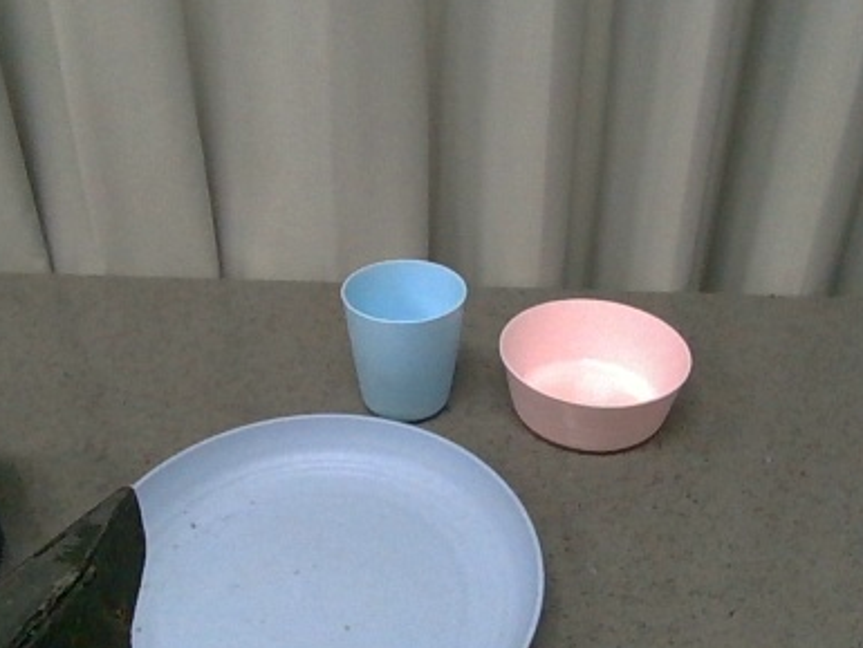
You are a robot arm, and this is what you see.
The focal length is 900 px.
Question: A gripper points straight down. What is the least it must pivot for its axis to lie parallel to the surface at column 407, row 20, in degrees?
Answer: 1 deg

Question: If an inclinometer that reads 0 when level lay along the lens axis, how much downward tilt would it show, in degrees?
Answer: 31 deg

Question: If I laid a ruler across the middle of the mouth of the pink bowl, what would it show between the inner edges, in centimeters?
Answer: 11.0 cm

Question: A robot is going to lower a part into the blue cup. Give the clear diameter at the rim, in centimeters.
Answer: 6.7 cm

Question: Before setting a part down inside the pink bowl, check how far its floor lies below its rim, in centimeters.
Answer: 4.1 cm

